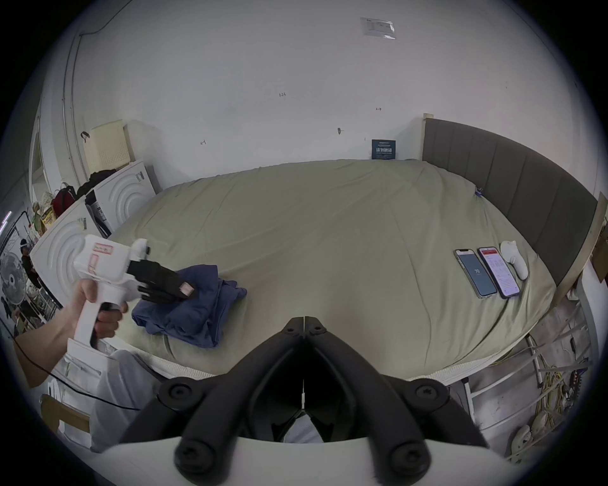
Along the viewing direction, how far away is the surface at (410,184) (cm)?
From the lens, the surface at (410,184) is about 63.1 centimetres away.

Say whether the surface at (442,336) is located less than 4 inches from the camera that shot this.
no

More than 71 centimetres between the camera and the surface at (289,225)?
no

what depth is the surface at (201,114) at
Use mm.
The camera is separated from the surface at (201,114) by 928 millimetres.

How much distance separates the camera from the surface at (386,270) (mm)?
Looking through the camera, the surface at (386,270) is about 337 millimetres away.

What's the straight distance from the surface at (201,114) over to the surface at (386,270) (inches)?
The surface at (386,270) lies at a distance from the surface at (201,114) of about 57.1 inches.

